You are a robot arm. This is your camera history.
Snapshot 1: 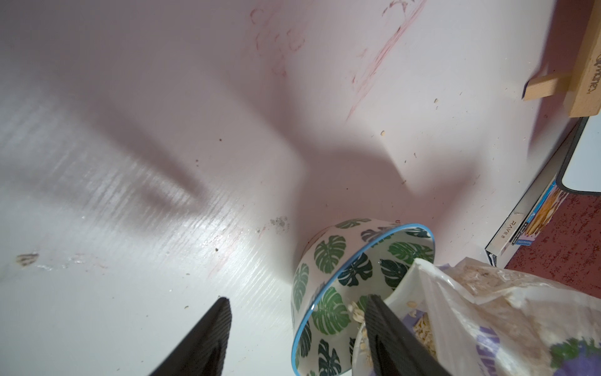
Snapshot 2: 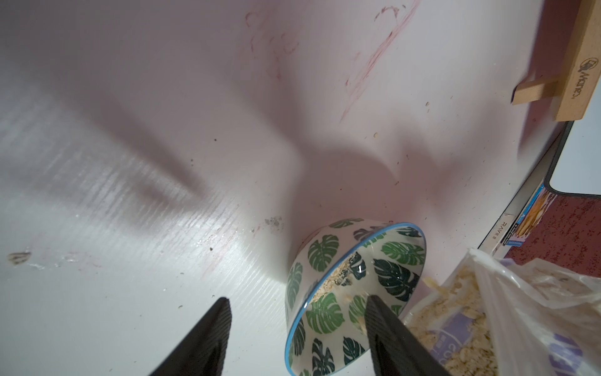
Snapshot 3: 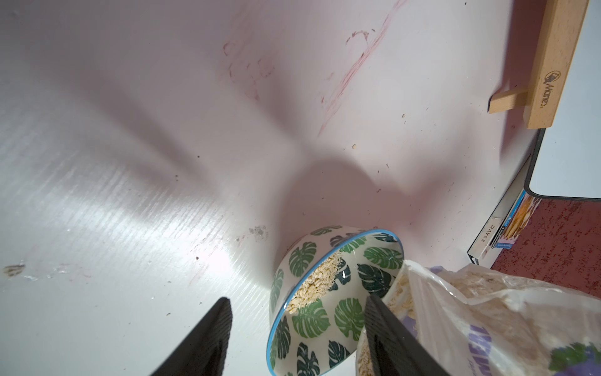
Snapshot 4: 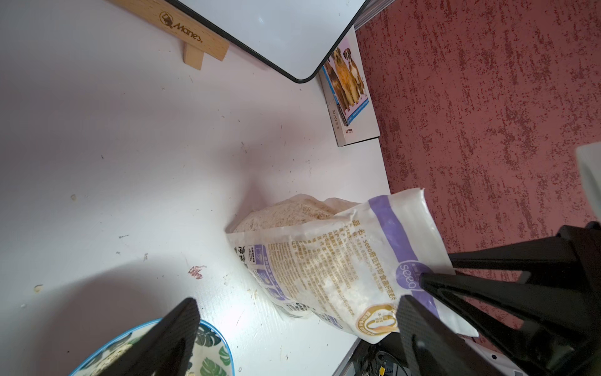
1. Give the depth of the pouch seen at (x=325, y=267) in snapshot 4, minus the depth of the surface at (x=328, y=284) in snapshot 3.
-2.8 cm
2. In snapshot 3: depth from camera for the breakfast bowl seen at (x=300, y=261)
13.2 cm
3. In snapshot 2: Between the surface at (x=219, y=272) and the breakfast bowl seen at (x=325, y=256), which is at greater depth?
the surface at (x=219, y=272)
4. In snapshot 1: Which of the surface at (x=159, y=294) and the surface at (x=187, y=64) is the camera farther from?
the surface at (x=159, y=294)
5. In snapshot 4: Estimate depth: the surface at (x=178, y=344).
8.1 cm
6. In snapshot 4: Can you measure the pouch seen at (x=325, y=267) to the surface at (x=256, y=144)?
19.4 cm
